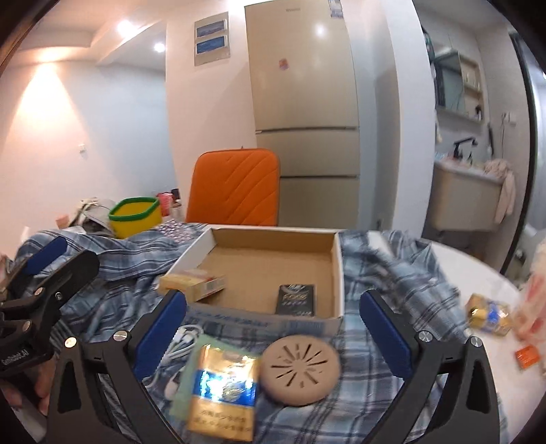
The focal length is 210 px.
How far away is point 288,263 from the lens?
0.34 m

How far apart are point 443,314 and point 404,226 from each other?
110.8cm

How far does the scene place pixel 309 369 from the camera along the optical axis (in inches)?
6.54

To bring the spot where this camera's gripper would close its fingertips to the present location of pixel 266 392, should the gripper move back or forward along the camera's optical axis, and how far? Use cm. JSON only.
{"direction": "forward", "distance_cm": 2.3}

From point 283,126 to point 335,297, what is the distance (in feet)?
2.94

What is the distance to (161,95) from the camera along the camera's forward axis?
2.45 meters

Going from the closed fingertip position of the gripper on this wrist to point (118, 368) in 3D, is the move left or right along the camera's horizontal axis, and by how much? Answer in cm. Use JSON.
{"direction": "left", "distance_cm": 5.1}

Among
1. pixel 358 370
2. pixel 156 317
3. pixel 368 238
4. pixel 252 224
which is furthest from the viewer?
pixel 252 224

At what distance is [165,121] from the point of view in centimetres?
267.0

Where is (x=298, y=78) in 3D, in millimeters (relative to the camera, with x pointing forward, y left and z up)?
(803, -119, 720)

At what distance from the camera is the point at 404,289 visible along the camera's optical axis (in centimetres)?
22.3

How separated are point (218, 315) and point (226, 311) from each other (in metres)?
0.02

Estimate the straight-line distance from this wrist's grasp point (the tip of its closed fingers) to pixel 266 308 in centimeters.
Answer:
14.9

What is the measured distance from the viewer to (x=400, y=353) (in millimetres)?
57

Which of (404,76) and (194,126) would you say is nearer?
(404,76)

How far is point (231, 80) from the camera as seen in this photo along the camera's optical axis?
1.26 m

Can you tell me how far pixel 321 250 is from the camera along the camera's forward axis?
0.36 m

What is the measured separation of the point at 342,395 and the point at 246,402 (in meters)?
0.09

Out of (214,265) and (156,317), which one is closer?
(156,317)

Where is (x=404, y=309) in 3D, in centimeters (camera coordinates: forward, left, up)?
(21.1, -16.5, -9.9)

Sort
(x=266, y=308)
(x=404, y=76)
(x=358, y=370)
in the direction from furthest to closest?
1. (x=404, y=76)
2. (x=266, y=308)
3. (x=358, y=370)

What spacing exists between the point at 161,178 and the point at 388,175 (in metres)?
3.04

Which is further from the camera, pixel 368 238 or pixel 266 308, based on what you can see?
pixel 368 238

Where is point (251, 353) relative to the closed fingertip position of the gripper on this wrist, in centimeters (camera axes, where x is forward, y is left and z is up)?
(6.4, 2.4, -9.3)

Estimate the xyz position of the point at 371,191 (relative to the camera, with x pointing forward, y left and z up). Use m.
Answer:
(1.467, -0.757, 0.301)

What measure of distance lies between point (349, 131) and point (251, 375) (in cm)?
101.7

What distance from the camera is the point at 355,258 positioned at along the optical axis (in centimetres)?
34.1
